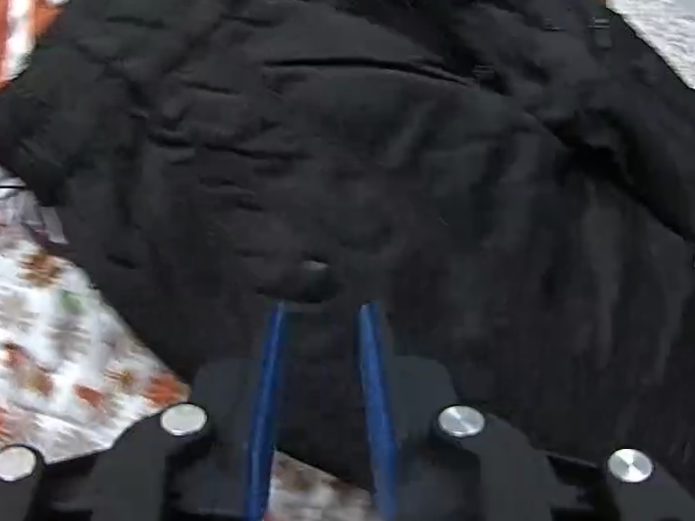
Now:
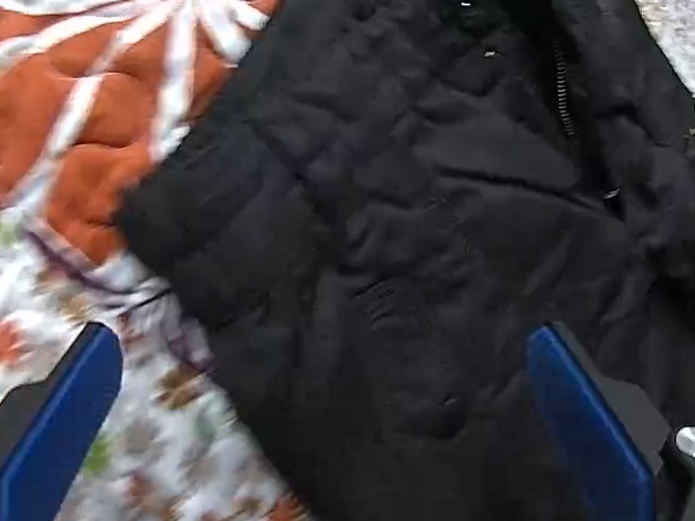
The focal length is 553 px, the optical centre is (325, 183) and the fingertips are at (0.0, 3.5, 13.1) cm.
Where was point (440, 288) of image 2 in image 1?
[275, 159]
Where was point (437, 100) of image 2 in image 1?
[257, 8]
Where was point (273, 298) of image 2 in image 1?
[96, 166]
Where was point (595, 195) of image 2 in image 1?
[463, 73]
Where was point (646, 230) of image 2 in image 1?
[540, 103]
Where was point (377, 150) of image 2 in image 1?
[194, 51]
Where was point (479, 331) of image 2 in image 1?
[331, 198]
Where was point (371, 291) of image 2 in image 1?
[196, 161]
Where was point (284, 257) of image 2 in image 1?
[103, 133]
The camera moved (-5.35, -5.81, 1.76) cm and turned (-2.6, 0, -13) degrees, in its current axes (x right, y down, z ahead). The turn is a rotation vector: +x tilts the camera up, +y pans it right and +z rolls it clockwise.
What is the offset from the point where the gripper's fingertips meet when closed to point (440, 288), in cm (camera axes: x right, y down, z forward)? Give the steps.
In image 1: (275, 159)
Lens distortion: small
With the camera's turn undone = (275, 159) rotated by (2.6, 0, 13) degrees = (284, 123)
Shift in y = 123 - 288 = -165 px
Pixels from centre = 123 - 183 = -60 px
Depth = (focal length * move down - pixels from centre * move ahead) / shift = (553 * (-5.81) - (-60) * 1.76) / (-165) = (-3212.93 - (-105.6)) / (-165) = -3107.33 / (-165) = 18.8 cm
Right of the camera ≈ 4.0 cm
Down from the camera ≈ 3.7 cm
From the fingertips = (right, down, depth) - fingertips = (4.0, 3.7, 18.8) - (0.0, 3.5, 13.1) = (4.0, 0.2, 5.7) cm
Would the fingertips close on that exact spot? no
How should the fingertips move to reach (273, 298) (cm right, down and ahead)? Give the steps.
In image 1: (96, 166)
Lens distortion: noticeable, but triangulation still works here
With the camera's turn undone = (96, 166) rotated by (2.6, 0, 13) degrees = (108, 90)
Shift in y = 90 - 298 = -208 px
Pixels from centre = 90 - 183 = -93 px
Depth = (focal length * move down - pixels from centre * move ahead) / shift = (553 * (-5.81) - (-93) * 1.76) / (-208) = (-3212.93 - (-163.68)) / (-208) = -3049.25 / (-208) = 14.7 cm
Right of the camera = (x - centre x) * depth / focal length = (273 - 325) * 14.7 / 553 = -1.4 cm
Down from the camera = (y - centre y) * depth / focal length = (298 - 183) * 14.7 / 553 = 3.1 cm
From the fingertips = (right, down, depth) - fingertips = (-1.4, 3.1, 14.7) - (0.0, 3.5, 13.1) = (-1.4, -0.4, 1.6) cm
Would the fingertips close on that exact spot? no
